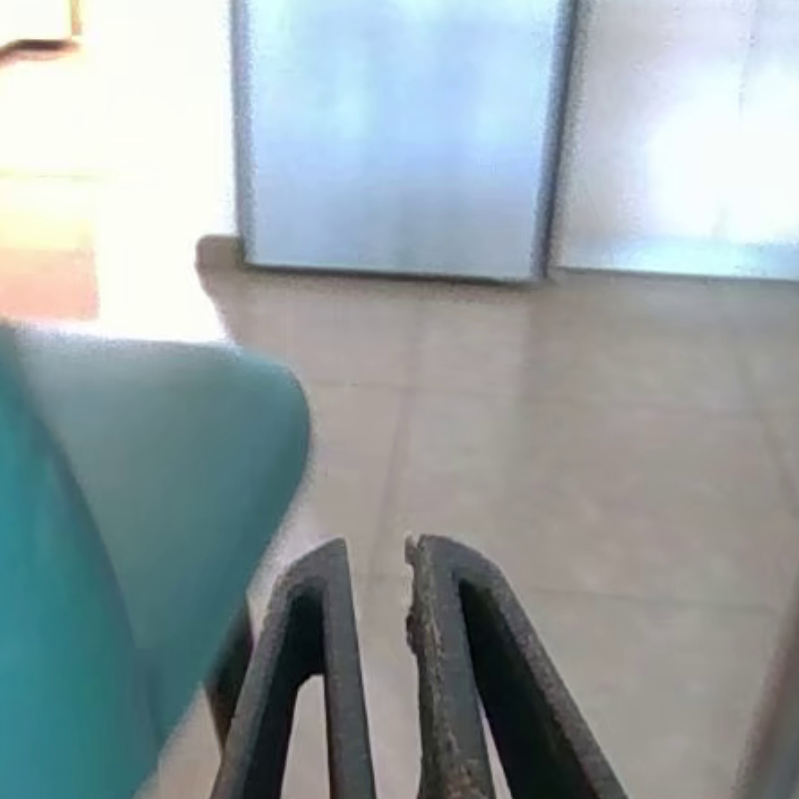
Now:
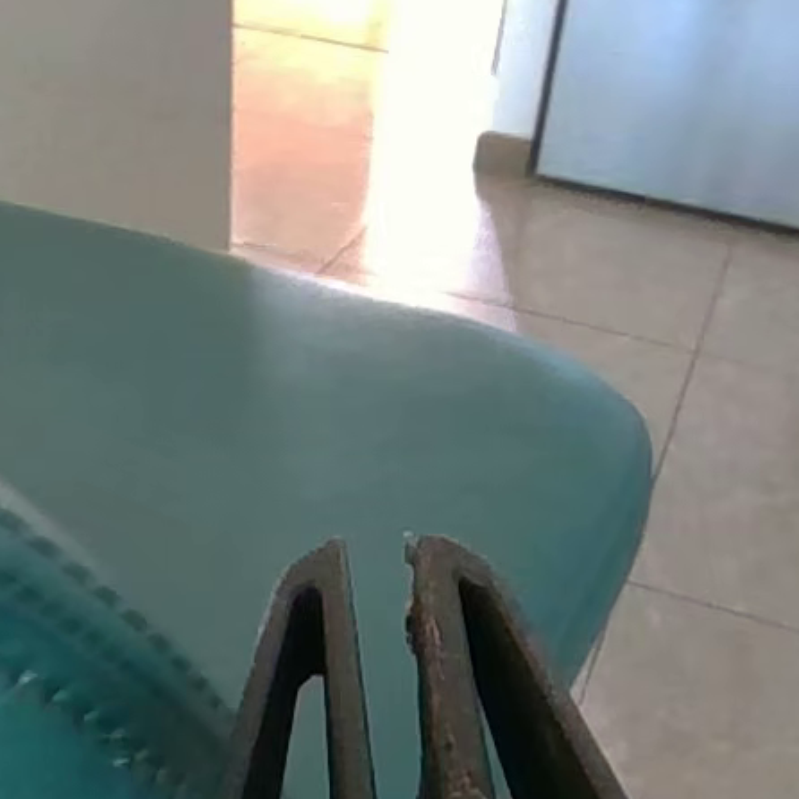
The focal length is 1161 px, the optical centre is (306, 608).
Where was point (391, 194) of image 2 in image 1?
[125, 300]
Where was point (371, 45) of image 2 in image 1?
[81, 175]
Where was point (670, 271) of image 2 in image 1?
[377, 328]
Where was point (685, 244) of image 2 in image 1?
[385, 304]
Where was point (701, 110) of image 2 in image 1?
[375, 192]
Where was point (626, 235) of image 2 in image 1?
[334, 304]
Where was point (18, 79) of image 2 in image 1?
out of view
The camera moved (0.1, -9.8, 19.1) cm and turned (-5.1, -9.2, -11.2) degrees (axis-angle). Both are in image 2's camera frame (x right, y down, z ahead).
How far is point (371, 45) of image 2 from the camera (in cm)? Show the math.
In image 1: (81, 175)
Lens distortion: small
Corrected for the turn = (81, 175) rotated by (5.1, 9.2, 11.2) degrees = (364, 41)
Parallax in x = 364 − 371 = -7 px, too small to triangulate
Depth ≈ 266.3 cm
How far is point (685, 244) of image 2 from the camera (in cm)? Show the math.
In image 1: (385, 304)
Lens distortion: small
Corrected for the turn = (385, 304) rotated by (5.1, 9.2, 11.2) degrees = (652, 222)
Parallax in x = 652 − 685 = -33 px
Pixels from centre = 652 − 306 = 346 px
Depth = (focal length × move right − pixels from centre × move ahead) / parallax = (1161 × 0.1 − 346 × 19.1) / (-33) = (116.1 − 6608.6) / (-33) = -6492.5 / (-33) = 196.7 cm
